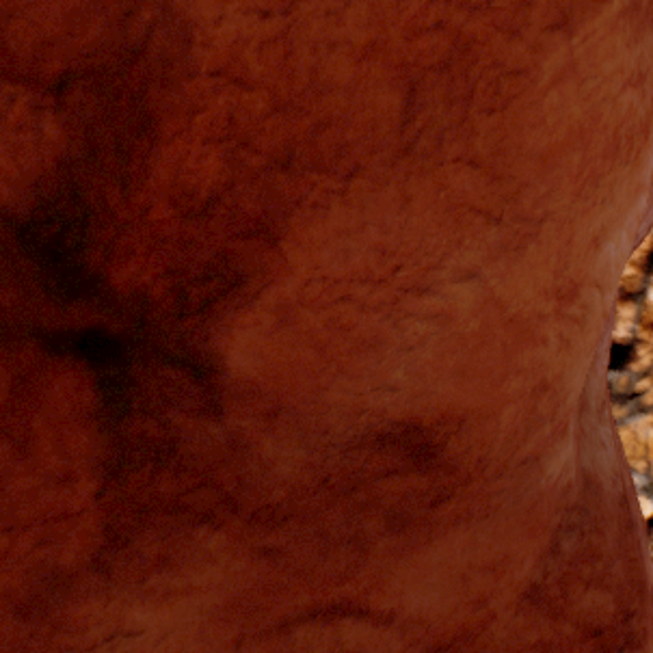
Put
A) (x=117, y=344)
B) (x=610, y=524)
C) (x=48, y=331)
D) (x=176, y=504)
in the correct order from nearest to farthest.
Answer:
(x=48, y=331)
(x=117, y=344)
(x=176, y=504)
(x=610, y=524)

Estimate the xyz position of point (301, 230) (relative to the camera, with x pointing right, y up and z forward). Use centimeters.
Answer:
(-7, 31, 231)

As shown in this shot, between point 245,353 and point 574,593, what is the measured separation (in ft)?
10.3

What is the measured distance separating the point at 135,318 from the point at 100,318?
11 centimetres

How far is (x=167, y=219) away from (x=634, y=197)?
2.11 metres

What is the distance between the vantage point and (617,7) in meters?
2.47

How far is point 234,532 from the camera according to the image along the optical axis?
2550 mm

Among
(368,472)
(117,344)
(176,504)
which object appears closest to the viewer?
(117,344)

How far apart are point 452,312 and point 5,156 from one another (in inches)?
62.9

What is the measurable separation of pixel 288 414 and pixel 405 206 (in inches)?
34.6

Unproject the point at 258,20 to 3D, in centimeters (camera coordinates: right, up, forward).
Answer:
(-18, 82, 193)

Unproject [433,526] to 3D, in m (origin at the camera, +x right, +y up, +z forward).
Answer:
(0.52, -0.96, 3.23)

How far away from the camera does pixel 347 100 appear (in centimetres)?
214

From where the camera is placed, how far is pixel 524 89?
2.42m

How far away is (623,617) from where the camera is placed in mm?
4695

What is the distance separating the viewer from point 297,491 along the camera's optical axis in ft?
8.87

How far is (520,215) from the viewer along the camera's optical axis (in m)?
2.63

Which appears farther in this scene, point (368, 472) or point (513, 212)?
point (368, 472)

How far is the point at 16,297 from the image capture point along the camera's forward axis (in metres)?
2.00

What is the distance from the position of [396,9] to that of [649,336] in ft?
68.1

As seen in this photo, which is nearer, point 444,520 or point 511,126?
point 511,126

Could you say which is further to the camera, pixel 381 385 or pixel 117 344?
pixel 381 385

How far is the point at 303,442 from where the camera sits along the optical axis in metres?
2.69
